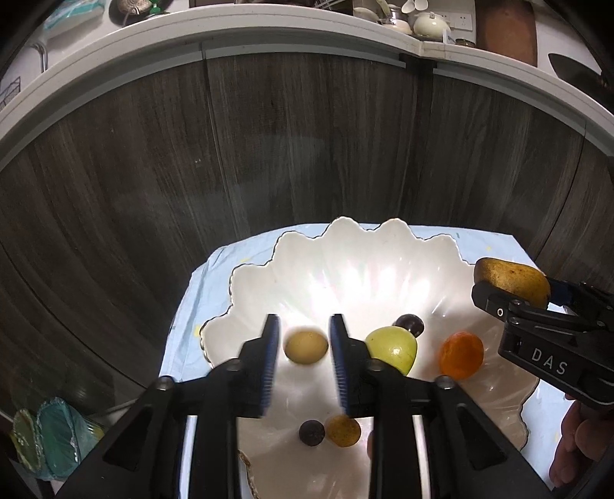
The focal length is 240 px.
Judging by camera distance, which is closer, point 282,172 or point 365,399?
point 365,399

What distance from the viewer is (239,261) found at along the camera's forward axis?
0.983 feet

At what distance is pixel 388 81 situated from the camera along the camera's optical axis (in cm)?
34.3

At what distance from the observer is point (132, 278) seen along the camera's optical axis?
308 millimetres

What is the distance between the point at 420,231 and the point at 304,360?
313mm

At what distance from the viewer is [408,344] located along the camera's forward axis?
163mm

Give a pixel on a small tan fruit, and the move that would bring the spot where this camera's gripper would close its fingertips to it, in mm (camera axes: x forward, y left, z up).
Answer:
[306, 346], offset (-23, -1, -6)

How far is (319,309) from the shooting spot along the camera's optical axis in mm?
236

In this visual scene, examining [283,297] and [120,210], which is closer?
[283,297]

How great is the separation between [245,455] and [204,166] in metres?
0.322

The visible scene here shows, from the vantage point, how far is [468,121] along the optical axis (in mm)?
327

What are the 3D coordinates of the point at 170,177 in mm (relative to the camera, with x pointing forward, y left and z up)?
(266, 178, 111)

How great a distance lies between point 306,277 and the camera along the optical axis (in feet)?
0.772

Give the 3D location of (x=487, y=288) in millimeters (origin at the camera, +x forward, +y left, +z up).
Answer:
(124, -124, -19)

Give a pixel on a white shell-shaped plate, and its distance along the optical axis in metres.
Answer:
(345, 268), 0.248 metres

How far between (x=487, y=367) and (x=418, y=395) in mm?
178

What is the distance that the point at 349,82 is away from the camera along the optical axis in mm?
313

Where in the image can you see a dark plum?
(410, 323)

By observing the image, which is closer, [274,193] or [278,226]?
[274,193]

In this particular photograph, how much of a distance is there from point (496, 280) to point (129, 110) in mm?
393
